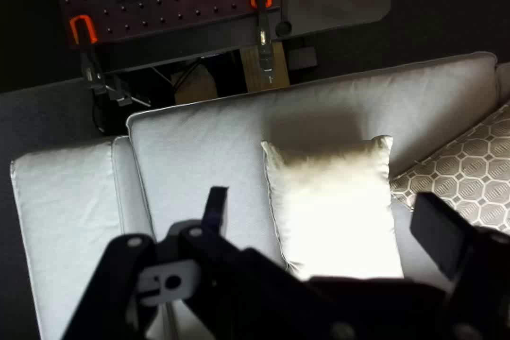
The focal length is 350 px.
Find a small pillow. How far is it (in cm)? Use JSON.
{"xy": [335, 208], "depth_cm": 70.7}
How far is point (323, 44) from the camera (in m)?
1.350
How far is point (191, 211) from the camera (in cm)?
85.5
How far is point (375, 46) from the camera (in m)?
1.342
